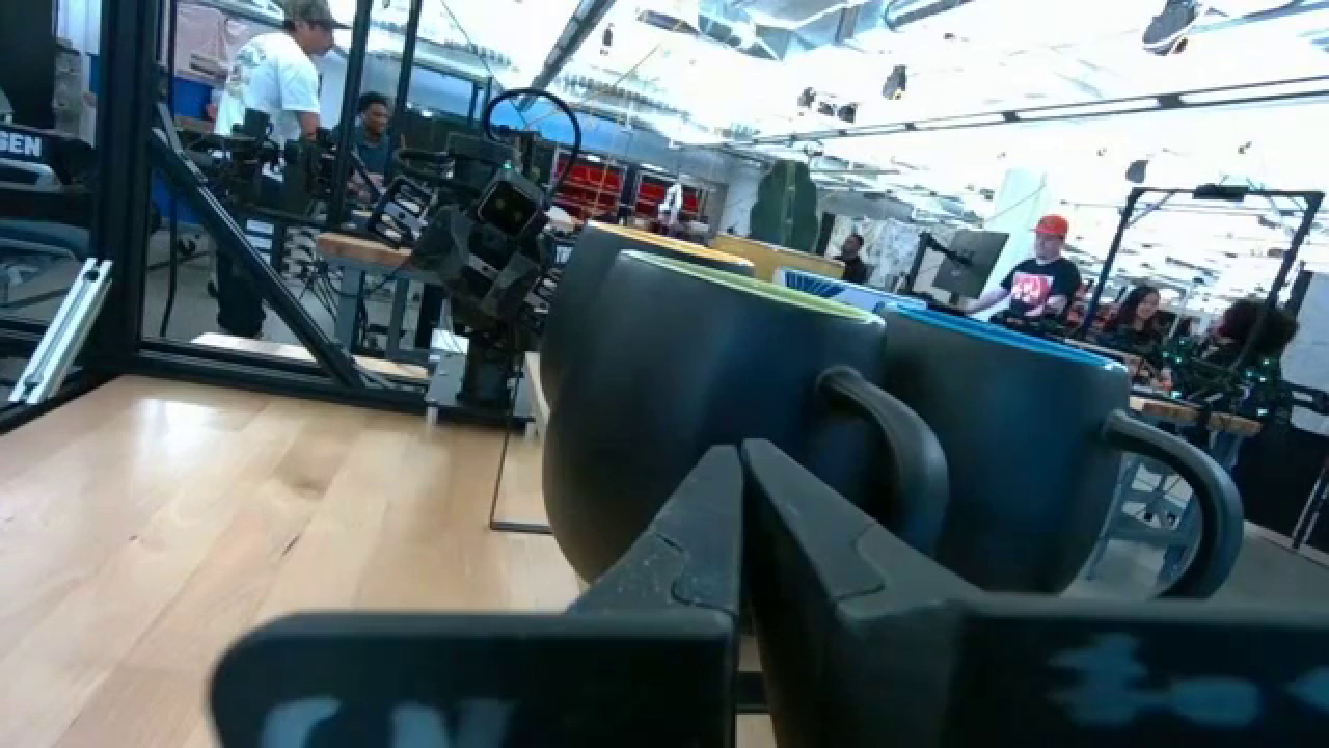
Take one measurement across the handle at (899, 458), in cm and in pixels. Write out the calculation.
True size ≈ 4.0 cm
Edge pixels: (856, 371), (938, 535)
Size in pixels = sqrt((938 - 856)^2 + (535 - 371)^2) = 183 px
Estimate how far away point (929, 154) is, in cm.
521.1
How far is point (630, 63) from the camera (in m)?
5.104
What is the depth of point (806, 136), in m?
5.337
